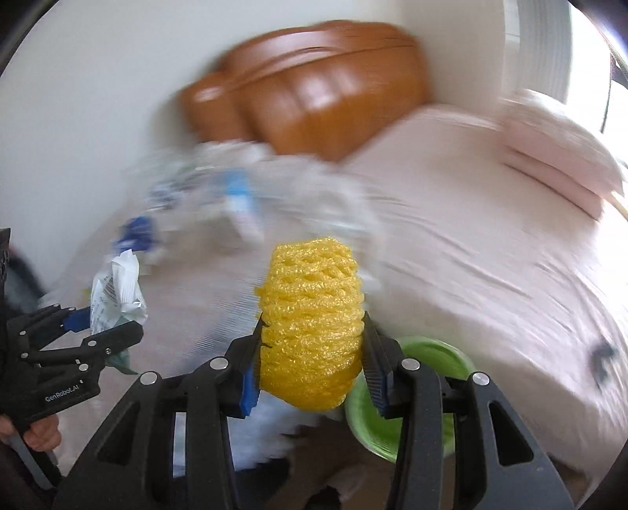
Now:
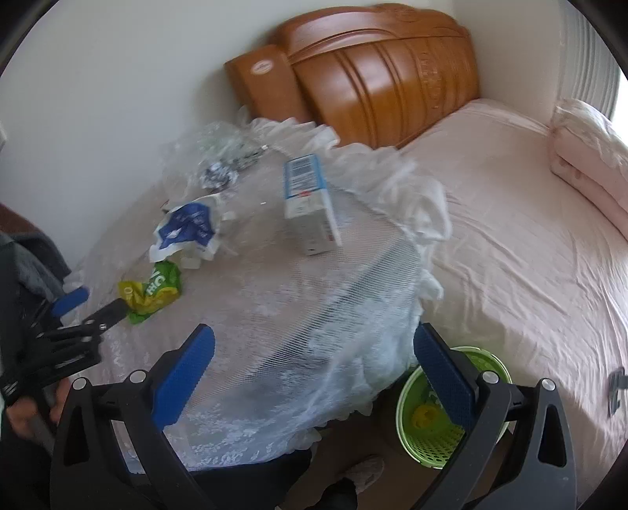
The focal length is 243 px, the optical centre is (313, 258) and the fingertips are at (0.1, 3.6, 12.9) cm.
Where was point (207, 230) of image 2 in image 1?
[155, 240]
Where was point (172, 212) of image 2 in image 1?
[124, 225]
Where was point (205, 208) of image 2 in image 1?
[151, 221]
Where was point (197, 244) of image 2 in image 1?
[147, 253]
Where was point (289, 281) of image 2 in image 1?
[223, 279]
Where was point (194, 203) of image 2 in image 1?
[140, 217]
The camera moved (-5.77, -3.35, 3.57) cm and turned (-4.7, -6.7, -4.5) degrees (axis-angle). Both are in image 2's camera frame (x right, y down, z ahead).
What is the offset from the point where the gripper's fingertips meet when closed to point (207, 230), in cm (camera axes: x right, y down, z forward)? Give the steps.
Match in image 1: (155, 240)
Lens distortion: too large to triangulate
Depth by eye: about 28.1 cm
Right of the camera: about -13.2 cm
Down from the camera: about -3.4 cm
From the fingertips = (right, down, depth) - fingertips = (-13.2, -3.4, 28.1) - (0.1, 3.6, 12.9) = (-13.3, -7.0, 15.2) cm
Between the fingers? no
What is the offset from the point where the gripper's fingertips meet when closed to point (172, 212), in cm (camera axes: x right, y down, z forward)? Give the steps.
Match in image 1: (124, 225)
Lens distortion: too large to triangulate
Depth by eye: about 25.9 cm
Right of the camera: about -17.5 cm
Down from the camera: about -5.7 cm
From the fingertips = (right, down, depth) - fingertips = (-17.5, -5.7, 25.9) - (0.1, 3.6, 12.9) = (-17.6, -9.3, 13.0) cm
Between the fingers? no
